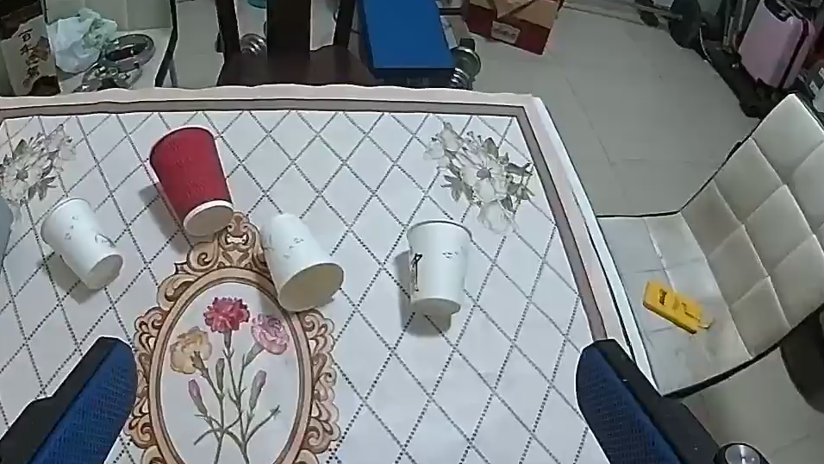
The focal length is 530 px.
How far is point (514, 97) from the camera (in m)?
0.83
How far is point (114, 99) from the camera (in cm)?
75.6
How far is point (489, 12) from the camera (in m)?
2.17
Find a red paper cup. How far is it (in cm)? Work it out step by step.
Location: (184, 159)
Edges: (177, 129), (205, 236)
Apparent span = √((205 − 177)² + (236 − 129)²) = 111 px
Actual span ≈ 13.0 cm
Distance = focal length × actual span / apparent span = 530 × 13.0 / 111 = 62.1 cm
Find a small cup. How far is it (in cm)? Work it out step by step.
Location: (304, 272)
Edges: (263, 230), (324, 302)
Apparent span = √((324 − 263)² + (302 − 230)²) = 94 px
Actual span ≈ 10.0 cm
Distance = focal length × actual span / apparent span = 530 × 10.0 / 94 = 56.4 cm
